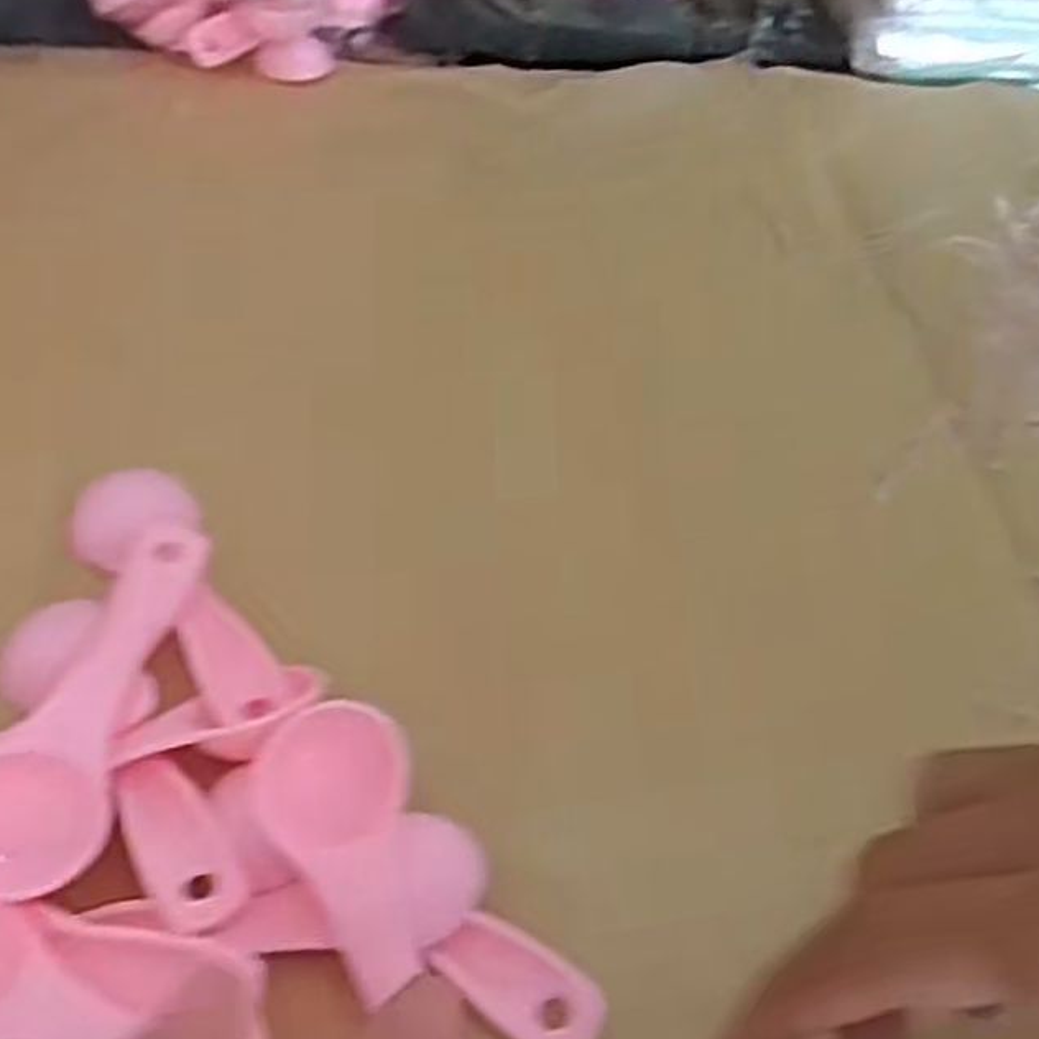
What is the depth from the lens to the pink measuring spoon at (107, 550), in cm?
33.9
